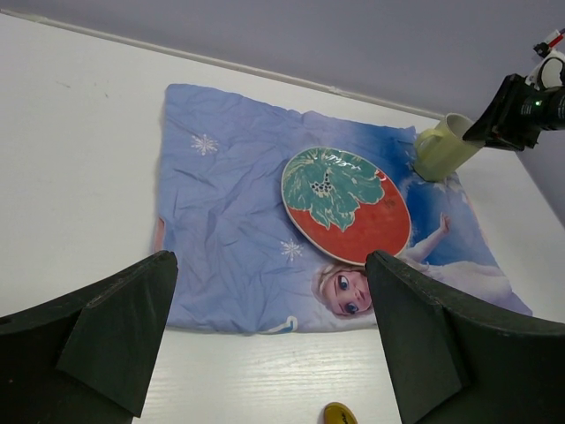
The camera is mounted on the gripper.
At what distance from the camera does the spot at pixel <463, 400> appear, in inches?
2.9in
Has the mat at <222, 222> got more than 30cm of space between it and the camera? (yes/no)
Yes
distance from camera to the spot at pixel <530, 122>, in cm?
49.5cm
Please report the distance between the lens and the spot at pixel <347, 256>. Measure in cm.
46.4cm
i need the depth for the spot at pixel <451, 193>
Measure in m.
0.643m
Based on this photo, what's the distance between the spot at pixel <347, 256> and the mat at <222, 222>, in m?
0.172m
